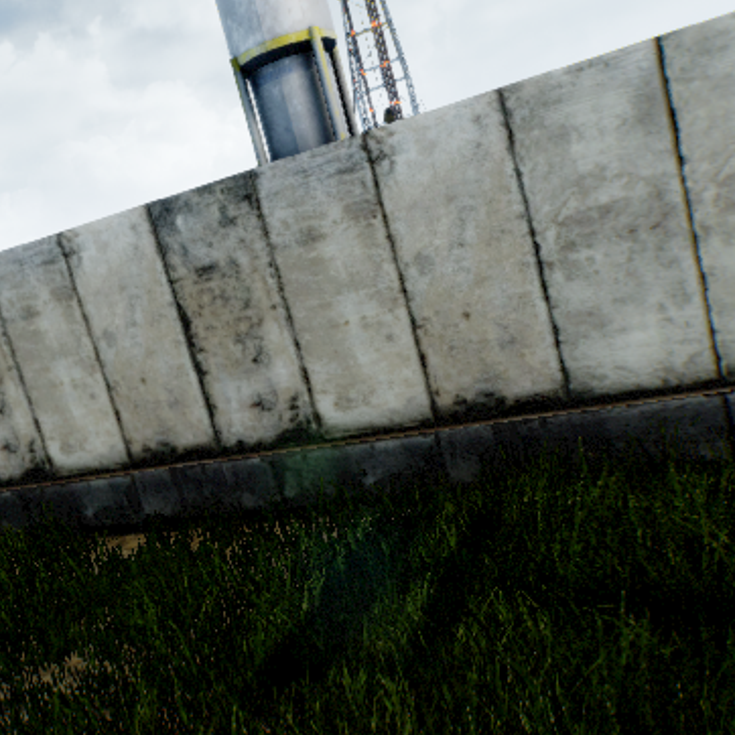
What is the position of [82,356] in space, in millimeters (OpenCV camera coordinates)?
(-3428, -131, 7345)

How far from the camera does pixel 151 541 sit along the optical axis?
7.33 meters

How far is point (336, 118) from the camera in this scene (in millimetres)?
23239

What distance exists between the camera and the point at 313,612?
15.8ft

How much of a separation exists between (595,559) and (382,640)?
1.61m

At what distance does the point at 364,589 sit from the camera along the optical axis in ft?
16.8

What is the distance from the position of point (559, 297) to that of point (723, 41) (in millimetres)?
2294

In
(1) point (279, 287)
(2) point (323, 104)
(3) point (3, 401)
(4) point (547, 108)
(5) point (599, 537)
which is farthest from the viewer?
(2) point (323, 104)

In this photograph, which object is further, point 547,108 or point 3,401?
point 3,401

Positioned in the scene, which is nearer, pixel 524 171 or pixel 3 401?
pixel 524 171

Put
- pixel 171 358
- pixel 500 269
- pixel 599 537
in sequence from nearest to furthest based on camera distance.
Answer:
pixel 599 537
pixel 500 269
pixel 171 358

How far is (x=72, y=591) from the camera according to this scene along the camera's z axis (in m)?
6.17

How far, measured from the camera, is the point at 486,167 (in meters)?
5.98

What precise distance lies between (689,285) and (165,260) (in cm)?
496

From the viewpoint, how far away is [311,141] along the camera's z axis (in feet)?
77.6

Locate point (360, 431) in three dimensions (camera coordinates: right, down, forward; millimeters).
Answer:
(-119, 654, 6932)

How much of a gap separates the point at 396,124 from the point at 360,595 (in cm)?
408

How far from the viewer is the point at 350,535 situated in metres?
5.83

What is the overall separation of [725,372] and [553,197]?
81.5 inches

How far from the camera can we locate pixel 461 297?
20.8ft

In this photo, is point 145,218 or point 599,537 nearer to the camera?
point 599,537

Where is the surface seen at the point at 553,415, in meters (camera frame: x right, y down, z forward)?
(1.67, 0.42, 6.47)

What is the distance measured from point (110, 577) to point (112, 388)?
2173 millimetres
